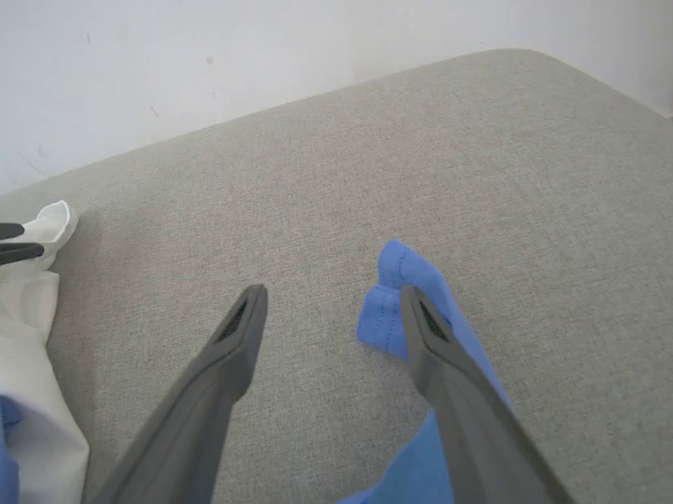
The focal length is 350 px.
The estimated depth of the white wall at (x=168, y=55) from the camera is 0.52 m.
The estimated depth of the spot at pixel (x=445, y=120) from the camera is 0.33 m.
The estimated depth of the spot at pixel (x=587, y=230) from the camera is 0.22 m.
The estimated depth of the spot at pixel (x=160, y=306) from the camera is 0.24 m.
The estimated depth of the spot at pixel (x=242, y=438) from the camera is 0.18 m.
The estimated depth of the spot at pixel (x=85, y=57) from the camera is 0.50 m.
